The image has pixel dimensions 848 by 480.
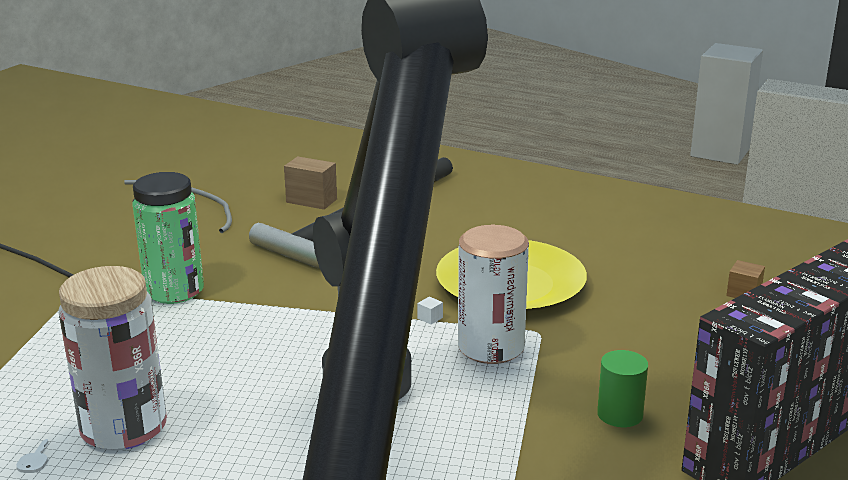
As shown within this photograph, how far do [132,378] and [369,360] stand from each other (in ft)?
1.13

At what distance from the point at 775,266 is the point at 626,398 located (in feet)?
1.24

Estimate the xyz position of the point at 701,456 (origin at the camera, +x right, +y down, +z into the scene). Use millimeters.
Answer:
(226, 177, 901)

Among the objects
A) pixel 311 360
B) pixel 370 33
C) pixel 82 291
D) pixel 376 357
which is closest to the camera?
pixel 376 357

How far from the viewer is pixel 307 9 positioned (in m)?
4.83

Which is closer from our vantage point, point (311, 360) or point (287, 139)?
point (311, 360)

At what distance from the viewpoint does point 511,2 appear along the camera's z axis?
5.24 metres

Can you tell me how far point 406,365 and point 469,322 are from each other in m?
0.08

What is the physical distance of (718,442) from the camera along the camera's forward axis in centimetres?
88.2

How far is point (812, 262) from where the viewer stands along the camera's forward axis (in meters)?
0.94

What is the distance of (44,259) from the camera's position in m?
1.28

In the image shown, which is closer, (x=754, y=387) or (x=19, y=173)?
(x=754, y=387)

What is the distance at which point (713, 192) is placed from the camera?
11.842 ft

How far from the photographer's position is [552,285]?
1208mm

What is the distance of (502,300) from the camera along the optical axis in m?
1.04

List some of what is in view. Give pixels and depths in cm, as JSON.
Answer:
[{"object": "block", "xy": [430, 310], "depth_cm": 113.2}]

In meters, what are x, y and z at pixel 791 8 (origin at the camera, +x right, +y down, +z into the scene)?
(1.400, -0.882, 4.210)

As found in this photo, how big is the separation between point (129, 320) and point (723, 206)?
804mm
